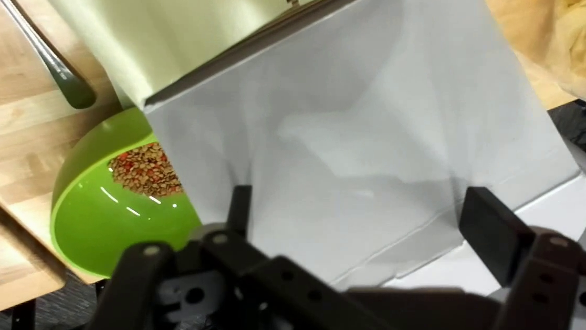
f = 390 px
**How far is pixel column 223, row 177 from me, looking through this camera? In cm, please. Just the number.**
16.3

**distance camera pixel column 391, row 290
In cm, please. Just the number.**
9.7

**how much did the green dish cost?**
can't tell from the photo

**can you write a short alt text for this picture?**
a robot gripper holds a pale grey box-like object beside a green container with small reddish-brown bits in it, over a wooden surface.

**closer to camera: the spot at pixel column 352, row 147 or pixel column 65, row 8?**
pixel column 65, row 8

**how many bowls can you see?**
just one

